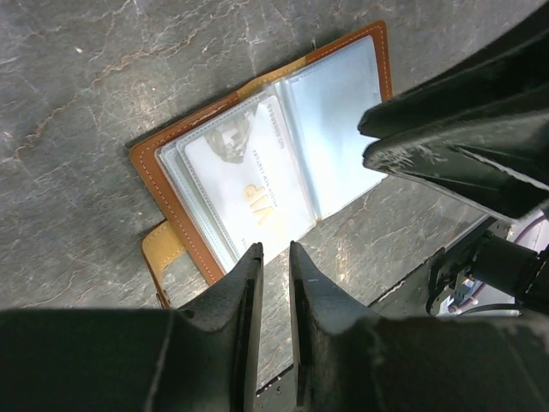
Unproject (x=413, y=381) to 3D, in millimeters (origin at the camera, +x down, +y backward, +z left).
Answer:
(15, -29, -12)

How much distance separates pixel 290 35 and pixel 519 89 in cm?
10.7

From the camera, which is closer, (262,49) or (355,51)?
(262,49)

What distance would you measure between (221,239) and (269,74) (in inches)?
3.47

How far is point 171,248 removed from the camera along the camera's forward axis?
0.173 metres

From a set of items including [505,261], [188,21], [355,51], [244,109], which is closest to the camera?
[188,21]

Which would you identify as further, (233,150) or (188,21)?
(233,150)

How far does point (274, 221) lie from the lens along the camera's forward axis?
200 millimetres

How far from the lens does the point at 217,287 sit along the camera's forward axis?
93mm

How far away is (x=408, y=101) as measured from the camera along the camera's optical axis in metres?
0.158

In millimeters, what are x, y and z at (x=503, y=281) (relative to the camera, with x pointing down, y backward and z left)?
(89, -400, -269)

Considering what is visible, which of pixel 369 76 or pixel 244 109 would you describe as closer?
pixel 244 109

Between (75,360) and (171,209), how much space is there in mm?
135

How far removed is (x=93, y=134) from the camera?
13.4cm

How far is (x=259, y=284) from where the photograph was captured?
0.102 m

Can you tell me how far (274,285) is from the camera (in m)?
0.234

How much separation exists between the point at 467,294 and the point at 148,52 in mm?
499

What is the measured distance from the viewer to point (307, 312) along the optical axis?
0.075 m

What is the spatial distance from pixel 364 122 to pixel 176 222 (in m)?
0.106

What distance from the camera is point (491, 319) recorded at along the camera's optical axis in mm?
33

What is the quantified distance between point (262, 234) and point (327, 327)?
0.158 m

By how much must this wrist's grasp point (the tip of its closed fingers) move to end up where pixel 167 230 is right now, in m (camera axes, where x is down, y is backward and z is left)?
(-0.008, -0.018, 0.054)

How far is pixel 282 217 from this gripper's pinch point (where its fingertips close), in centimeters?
5.6

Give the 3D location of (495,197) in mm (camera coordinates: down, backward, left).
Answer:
(-4, -162, -105)

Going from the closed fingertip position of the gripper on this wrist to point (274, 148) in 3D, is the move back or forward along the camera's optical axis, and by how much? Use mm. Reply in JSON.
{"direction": "forward", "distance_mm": 31}

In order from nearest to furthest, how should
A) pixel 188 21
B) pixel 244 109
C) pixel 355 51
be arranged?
pixel 188 21
pixel 244 109
pixel 355 51

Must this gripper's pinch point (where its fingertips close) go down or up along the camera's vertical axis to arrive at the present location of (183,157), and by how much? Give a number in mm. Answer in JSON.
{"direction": "up", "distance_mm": 42}
